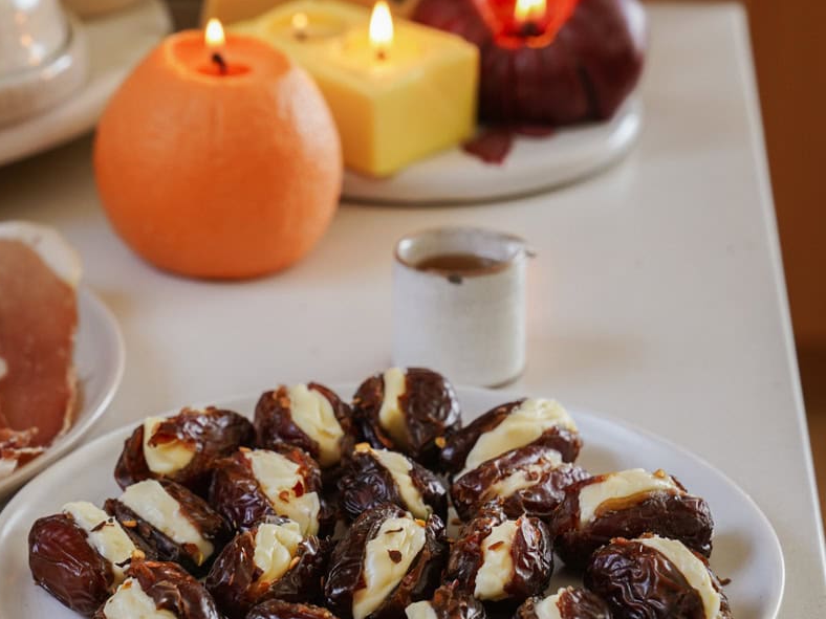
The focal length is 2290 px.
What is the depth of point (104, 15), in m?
0.978
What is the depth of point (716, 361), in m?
0.782
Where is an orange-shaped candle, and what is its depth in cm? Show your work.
Position in the image: (217, 157)
Edge pixels: (149, 54), (287, 265)
Apparent span = sqrt((287 - 149)^2 + (265 - 54)^2) = 252 px
Physical span: about 9.0 cm
Depth = focal length * physical span / apparent span = 2290 * 9.0 / 252 = 81.8 cm
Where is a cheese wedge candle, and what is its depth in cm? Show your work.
Position in the image: (379, 76)
Edge pixels: (272, 12), (468, 135)
Apparent span = sqrt((468 - 272)^2 + (135 - 12)^2) = 231 px
Physical span: about 9.1 cm
Depth = focal length * physical span / apparent span = 2290 * 9.1 / 231 = 90.2 cm
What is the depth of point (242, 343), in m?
0.799
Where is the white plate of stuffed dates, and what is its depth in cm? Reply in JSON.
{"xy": [382, 589], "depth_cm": 63.0}
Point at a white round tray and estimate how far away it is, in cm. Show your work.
Position in the image: (512, 171)
Edge pixels: (345, 199), (637, 133)
Apparent span = sqrt((637 - 345)^2 + (199 - 133)^2) = 299 px
Physical span: about 11.7 cm
Depth = focal length * physical span / apparent span = 2290 * 11.7 / 299 = 89.6 cm
